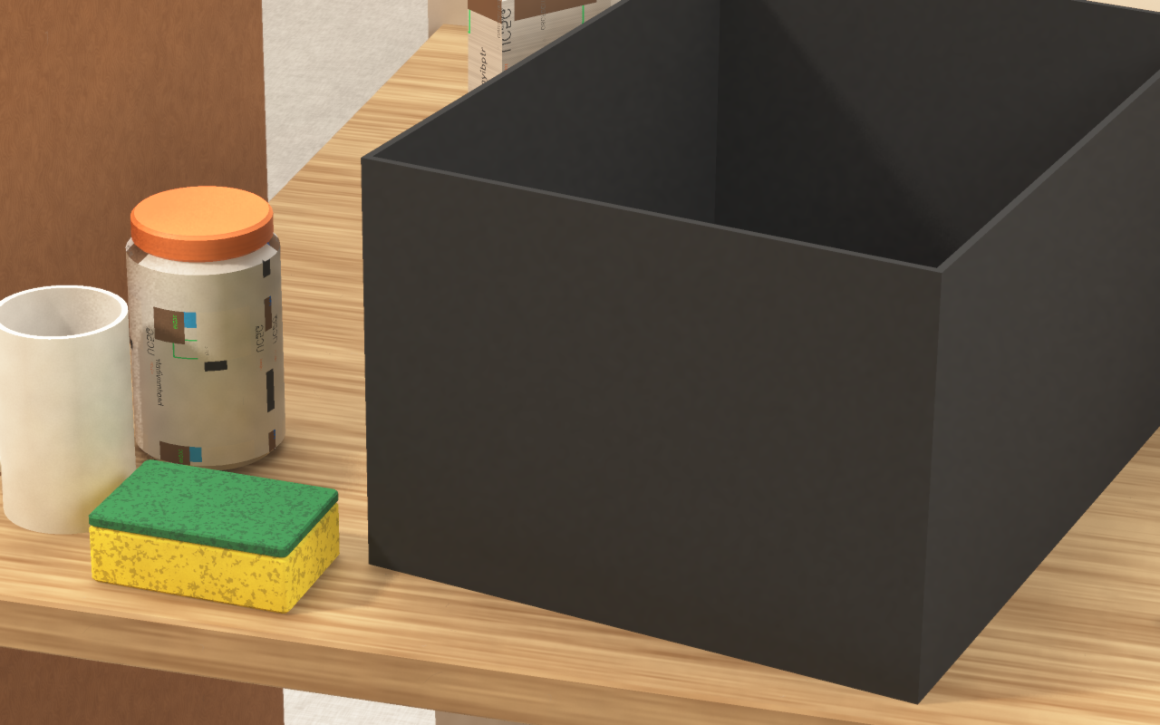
the jar at (206,327) distance to camera = 1.8 metres.
range to the point at (307,548) = 1.7 metres.
real distance the point at (120,270) to the point at (440,652) = 0.8 metres.
camera range to the sponge at (215,536) = 1.7 metres.
